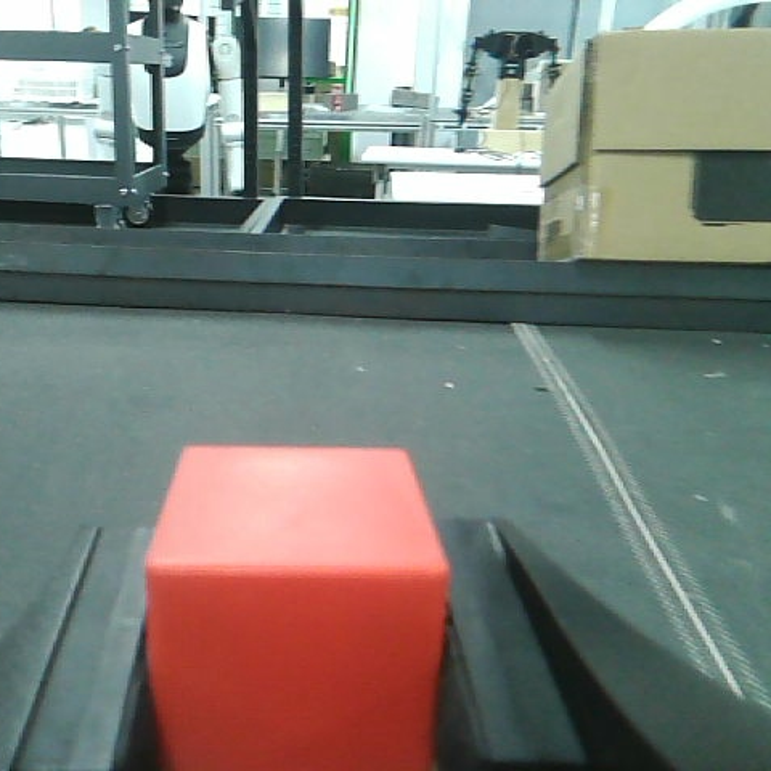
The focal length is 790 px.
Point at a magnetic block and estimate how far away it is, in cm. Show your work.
Location: (296, 617)
Endpoints: (146, 607), (447, 607)
Size in the image = 447 - 146 = 301 px
Physical size ≈ 3.4 cm
Distance from the camera = focal length × physical size / size in the image = 790 × 3.4 / 301 = 8.9 cm
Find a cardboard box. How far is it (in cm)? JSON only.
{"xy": [670, 153], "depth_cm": 89.1}
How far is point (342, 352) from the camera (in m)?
0.878
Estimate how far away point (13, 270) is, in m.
1.025
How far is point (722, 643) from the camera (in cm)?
44.7
